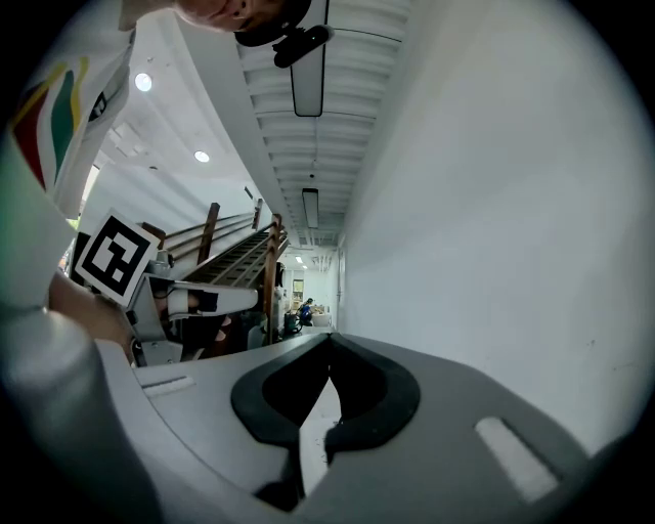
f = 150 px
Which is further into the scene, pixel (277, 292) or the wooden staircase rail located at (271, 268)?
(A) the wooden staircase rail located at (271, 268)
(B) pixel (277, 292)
(B) pixel (277, 292)
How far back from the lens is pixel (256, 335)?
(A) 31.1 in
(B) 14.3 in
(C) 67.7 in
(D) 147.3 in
(C) 67.7 in
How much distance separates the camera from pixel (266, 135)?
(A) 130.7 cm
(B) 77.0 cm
(A) 130.7 cm
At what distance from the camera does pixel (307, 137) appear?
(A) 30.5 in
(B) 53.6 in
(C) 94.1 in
(B) 53.6 in
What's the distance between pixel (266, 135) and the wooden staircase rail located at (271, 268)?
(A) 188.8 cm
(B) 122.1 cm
(A) 188.8 cm
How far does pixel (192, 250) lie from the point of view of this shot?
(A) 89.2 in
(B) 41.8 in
(A) 89.2 in
